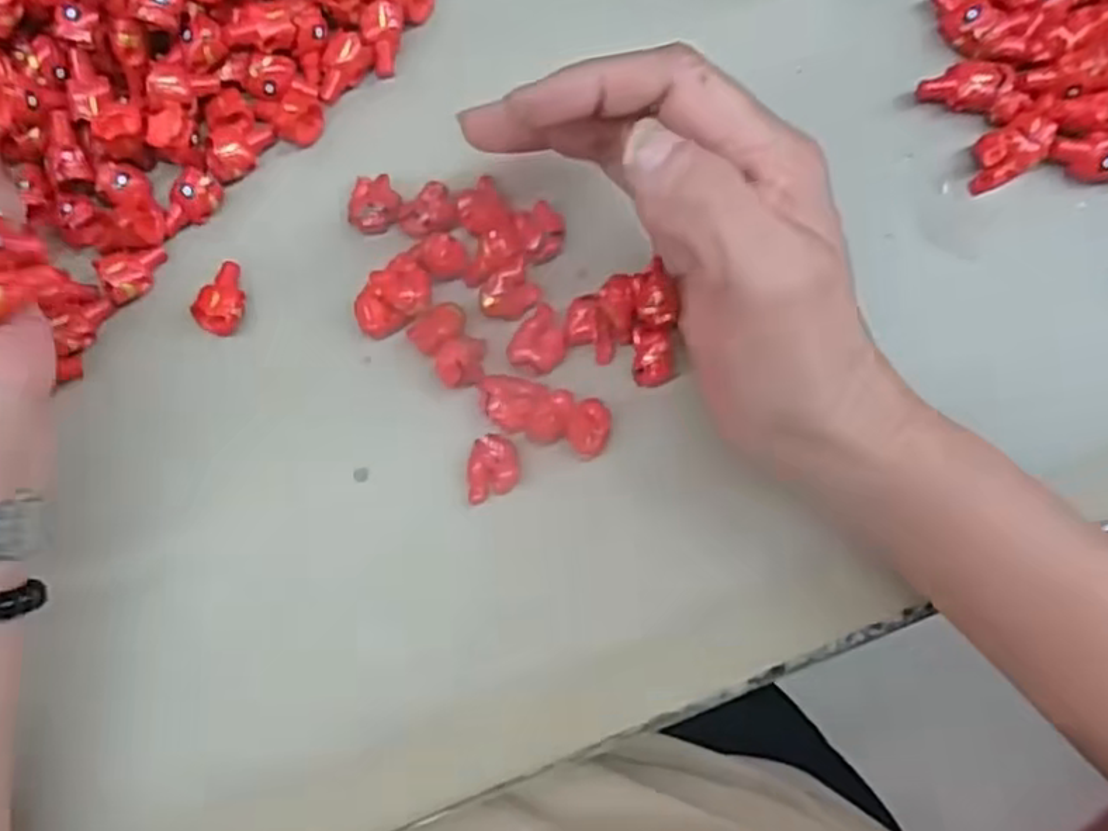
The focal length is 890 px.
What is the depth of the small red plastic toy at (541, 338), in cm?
31.3
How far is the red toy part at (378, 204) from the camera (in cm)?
32.0
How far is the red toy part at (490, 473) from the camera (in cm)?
30.7
